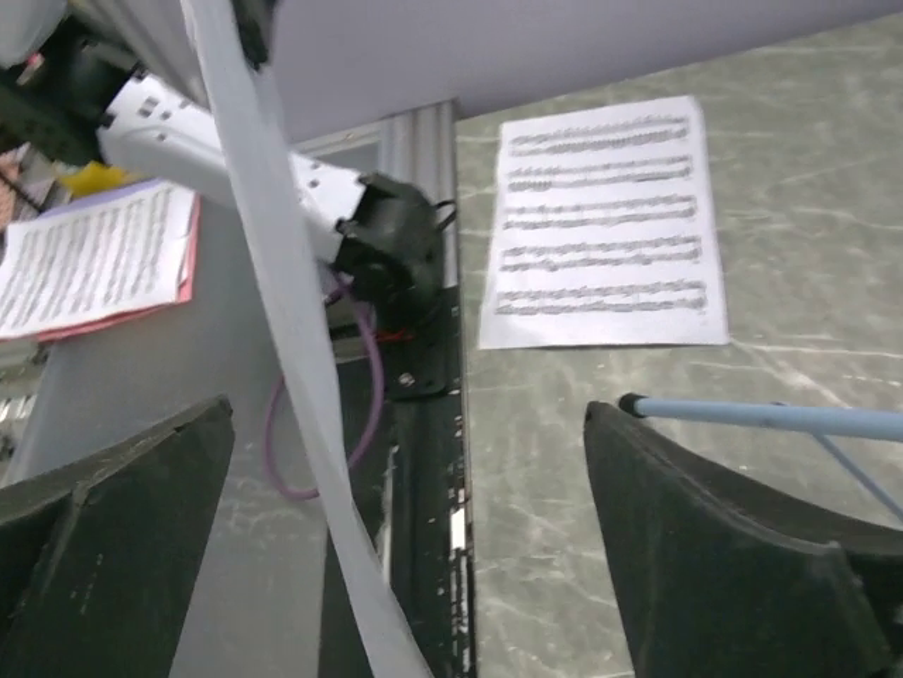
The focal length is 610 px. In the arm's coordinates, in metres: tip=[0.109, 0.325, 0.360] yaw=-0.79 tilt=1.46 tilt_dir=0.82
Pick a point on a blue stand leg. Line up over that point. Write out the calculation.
Blue stand leg: at (807, 421)
Going straight down, the gripper lands at: (565, 627)
Error right in the picture ≈ 0.149 m
Error up in the picture ≈ 0.071 m
Picture right, in the arm's axes = (cos(yaw), sin(yaw)) = (cos(-0.79), sin(-0.79)) = (0.704, -0.710)
Picture up, in the arm's axes = (-sin(yaw), cos(yaw)) = (0.710, 0.704)
Move = error right · picture right + error up · picture up = 0.149 · (0.704, -0.710) + 0.071 · (0.710, 0.704) = (0.155, -0.056) m
New position = tip + move = (0.109, 0.325) + (0.155, -0.056) = (0.264, 0.269) m
Length of the move = √(0.155² + (-0.056)²) = 0.165 m
Lined up before the move (within 0.02 m)? 0.165 ≥ 0.02, so no
